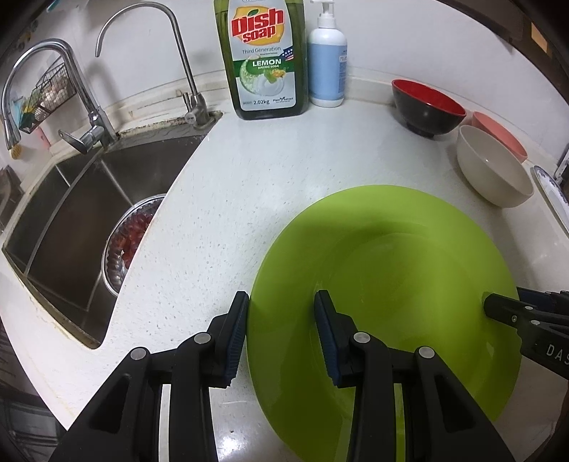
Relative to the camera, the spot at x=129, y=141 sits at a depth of 13.6 in.
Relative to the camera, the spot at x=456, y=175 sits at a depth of 8.1 in.
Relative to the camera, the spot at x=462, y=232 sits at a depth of 5.7 in.
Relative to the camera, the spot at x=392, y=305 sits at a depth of 4.9 in.
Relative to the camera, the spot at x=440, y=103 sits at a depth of 9.5 in.
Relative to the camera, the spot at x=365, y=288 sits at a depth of 5.1 in.
